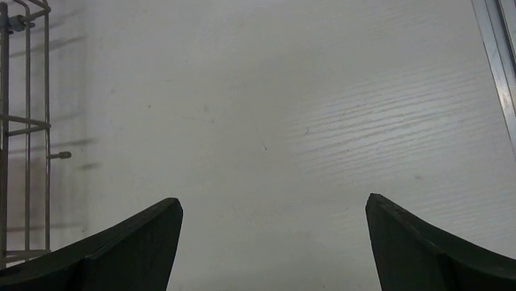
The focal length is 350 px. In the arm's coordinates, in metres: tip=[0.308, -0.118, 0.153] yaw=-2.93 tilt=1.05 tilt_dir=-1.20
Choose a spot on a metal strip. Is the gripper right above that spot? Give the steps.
Metal strip: pixel (515, 102)
Where the gripper would land: (328, 207)
Offset right in the image ≈ 0.143 m
Offset up in the image ≈ 0.076 m
Image right, in the arm's axes = (cos(yaw), sin(yaw)) = (cos(-2.93), sin(-2.93)) = (-0.978, -0.210)
Image up, in the arm's axes = (-sin(yaw), cos(yaw)) = (0.210, -0.978)
Move = offset right × image right + offset up × image up = 0.143 × (-0.978, -0.210) + 0.076 × (0.210, -0.978) = (-0.124, -0.104) m
New position = tip + move = (0.308, -0.118) + (-0.124, -0.104) = (0.184, -0.222) m
Length of the move = √((-0.124)² + (-0.104)²) = 0.162 m
Lined up (within 0.02 m)? 0.162 ≥ 0.02, so no
